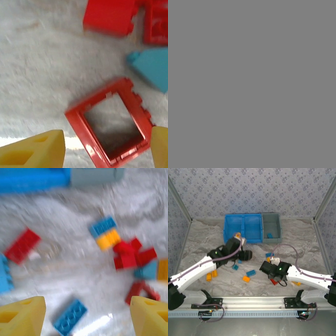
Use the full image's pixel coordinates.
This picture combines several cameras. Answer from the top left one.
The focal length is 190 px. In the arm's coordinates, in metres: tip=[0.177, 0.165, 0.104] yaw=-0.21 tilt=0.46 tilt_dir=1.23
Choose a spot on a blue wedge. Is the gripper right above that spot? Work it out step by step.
Blue wedge: at (166, 65)
Going straight down, the gripper lands at: (100, 102)
Gap right in the image ≈ 0.055 m
Gap up in the image ≈ 0.035 m
Image right, in the arm's axes = (cos(yaw), sin(yaw)) = (cos(-0.21), sin(-0.21)) = (0.978, -0.208)
Image up, in the arm's axes = (-sin(yaw), cos(yaw)) = (0.208, 0.978)
Move = gap right × image right + gap up × image up = 0.055 × (0.978, -0.208) + 0.035 × (0.208, 0.978) = (0.061, 0.023) m
Target = tip + move = (0.177, 0.165) + (0.061, 0.023) = (0.238, 0.188) m
Distance to move = √(0.061² + 0.023²) = 0.065 m
Lined up (within 0.02 m)? 0.065 ≥ 0.02, so no
